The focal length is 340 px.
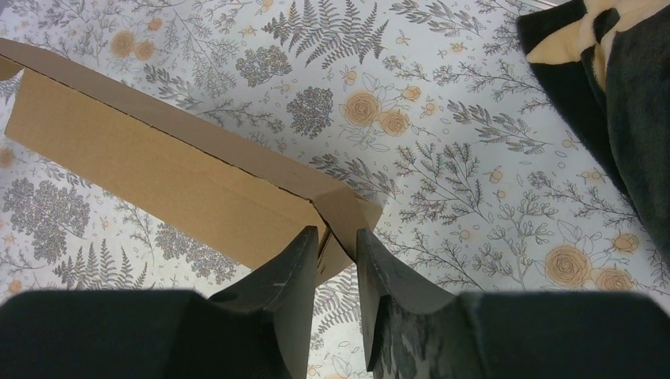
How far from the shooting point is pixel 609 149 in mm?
321

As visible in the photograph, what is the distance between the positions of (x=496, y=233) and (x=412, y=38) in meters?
0.235

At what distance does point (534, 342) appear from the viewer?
30 mm

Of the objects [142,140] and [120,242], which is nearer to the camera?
[142,140]

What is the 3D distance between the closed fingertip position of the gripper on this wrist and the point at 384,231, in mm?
224

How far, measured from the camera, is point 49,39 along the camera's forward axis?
507mm

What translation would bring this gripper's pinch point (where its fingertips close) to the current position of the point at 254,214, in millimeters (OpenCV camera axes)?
(-47, -6, 46)

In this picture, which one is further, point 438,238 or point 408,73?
point 408,73

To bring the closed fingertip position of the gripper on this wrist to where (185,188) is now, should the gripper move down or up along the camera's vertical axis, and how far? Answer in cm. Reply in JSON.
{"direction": "up", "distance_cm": 2.1}

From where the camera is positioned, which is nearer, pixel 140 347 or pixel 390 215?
pixel 140 347

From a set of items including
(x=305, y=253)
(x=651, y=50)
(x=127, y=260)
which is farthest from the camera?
(x=127, y=260)

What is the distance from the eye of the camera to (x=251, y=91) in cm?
42.2

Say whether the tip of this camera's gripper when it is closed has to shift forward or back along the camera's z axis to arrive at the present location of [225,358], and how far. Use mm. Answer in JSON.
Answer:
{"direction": "back", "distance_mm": 106}

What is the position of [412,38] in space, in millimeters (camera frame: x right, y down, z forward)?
(85, -177, 388)

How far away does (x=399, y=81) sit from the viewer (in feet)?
1.261

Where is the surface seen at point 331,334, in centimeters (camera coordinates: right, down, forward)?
(-0.7, 15.0, 36.3)

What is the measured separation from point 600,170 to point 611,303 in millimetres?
377

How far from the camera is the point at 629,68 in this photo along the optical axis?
28.1 cm

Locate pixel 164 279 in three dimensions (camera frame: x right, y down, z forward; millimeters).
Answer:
(-212, 105, 414)

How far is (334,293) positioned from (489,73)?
0.290m

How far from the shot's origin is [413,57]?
38.5 cm

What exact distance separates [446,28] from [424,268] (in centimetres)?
26.7

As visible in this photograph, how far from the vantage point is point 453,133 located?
36.4 centimetres

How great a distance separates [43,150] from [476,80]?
392 mm

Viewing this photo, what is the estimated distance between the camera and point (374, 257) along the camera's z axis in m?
0.105

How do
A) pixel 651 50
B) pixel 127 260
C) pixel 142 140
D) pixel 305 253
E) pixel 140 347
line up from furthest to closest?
pixel 127 260
pixel 651 50
pixel 142 140
pixel 305 253
pixel 140 347

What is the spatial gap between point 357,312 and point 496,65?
30.3cm
